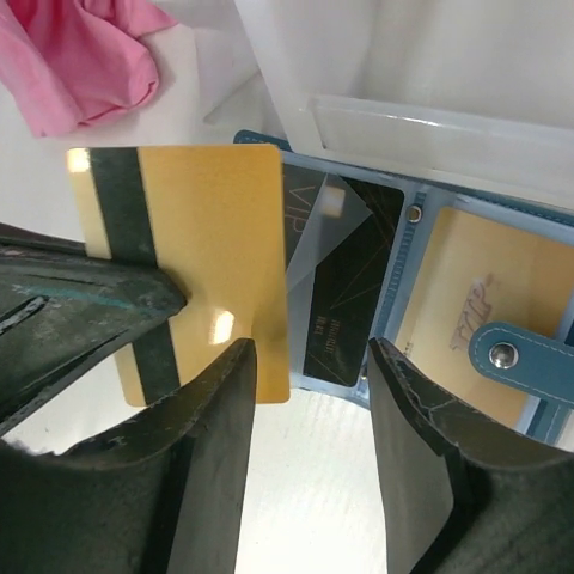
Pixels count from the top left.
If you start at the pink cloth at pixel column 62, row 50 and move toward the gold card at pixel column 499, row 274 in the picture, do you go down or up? down
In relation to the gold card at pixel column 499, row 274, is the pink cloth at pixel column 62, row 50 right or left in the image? left
